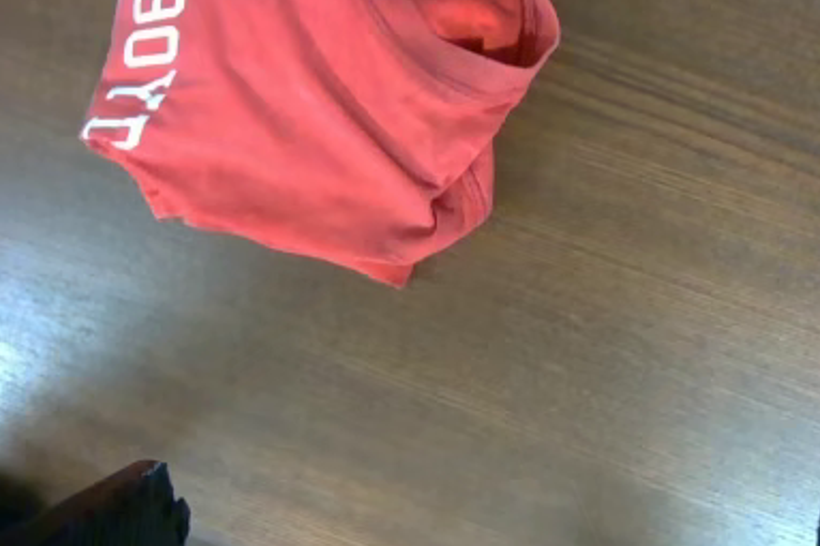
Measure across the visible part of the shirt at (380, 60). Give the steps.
Actual size: about 21.1 cm
Edges: (118, 4), (526, 92)
Apparent size = sqrt((526 - 118)^2 + (92 - 4)^2) = 417 px
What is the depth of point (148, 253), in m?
0.40
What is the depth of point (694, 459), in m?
0.37
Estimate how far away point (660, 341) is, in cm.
36.8
